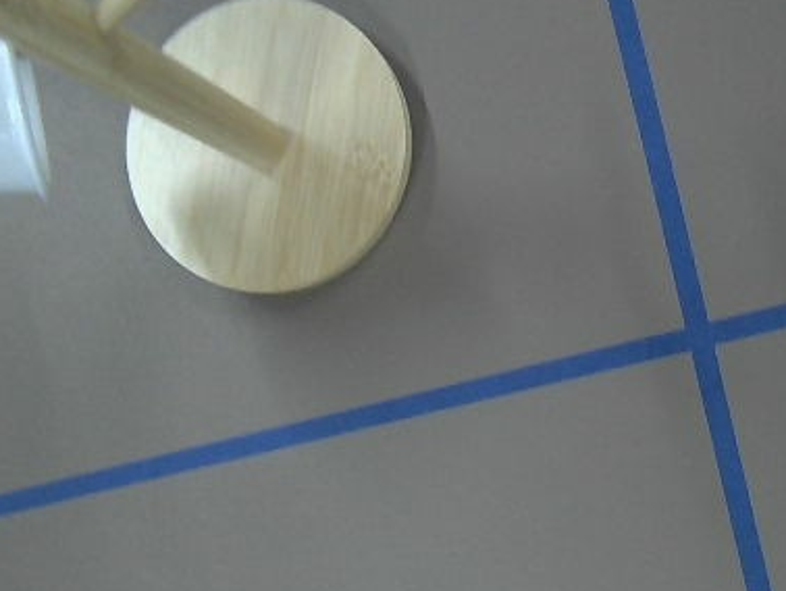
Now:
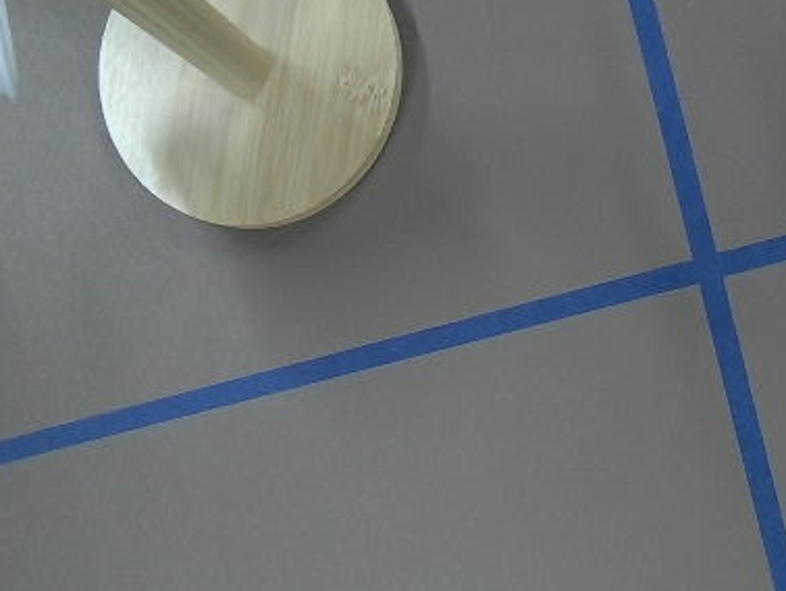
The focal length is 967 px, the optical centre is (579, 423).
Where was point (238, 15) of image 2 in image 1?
[256, 93]
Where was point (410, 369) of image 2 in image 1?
[416, 428]
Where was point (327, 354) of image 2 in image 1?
[338, 413]
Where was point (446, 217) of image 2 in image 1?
[451, 284]
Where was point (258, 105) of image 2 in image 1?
[275, 178]
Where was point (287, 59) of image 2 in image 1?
[303, 135]
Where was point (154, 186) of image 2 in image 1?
[177, 253]
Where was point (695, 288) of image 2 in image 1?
[687, 354]
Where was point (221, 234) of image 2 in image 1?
[240, 298]
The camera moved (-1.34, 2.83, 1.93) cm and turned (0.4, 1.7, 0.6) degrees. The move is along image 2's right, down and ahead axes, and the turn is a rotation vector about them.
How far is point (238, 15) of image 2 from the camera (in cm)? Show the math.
Same point in image 1: (256, 93)
Lens distortion: small
With the camera's turn undone = (256, 93) rotated by (-0.4, -1.7, -0.6) degrees = (221, 101)
Shift in y = 101 - 15 = 86 px
Pixels from centre = 101 - 423 = -322 px
Depth = (focal length * move down - pixels from centre * move ahead) / shift = (967 * 2.83 - (-322) * 1.93) / 86 = (2736.61 - (-621.46)) / 86 = 3358.07 / 86 = 39.0 cm
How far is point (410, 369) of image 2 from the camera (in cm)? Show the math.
Same point in image 1: (416, 428)
Lens distortion: small
With the camera's turn undone = (416, 428) rotated by (-0.4, -1.7, -0.6) degrees = (386, 437)
Shift in y = 437 - 369 = 68 px
Pixels from centre = 437 - 423 = 14 px
Depth = (focal length * move down - pixels from centre * move ahead) / shift = (967 * 2.83 - 14 * 1.93) / 68 = (2736.61 - 27.02) / 68 = 2709.59 / 68 = 39.8 cm
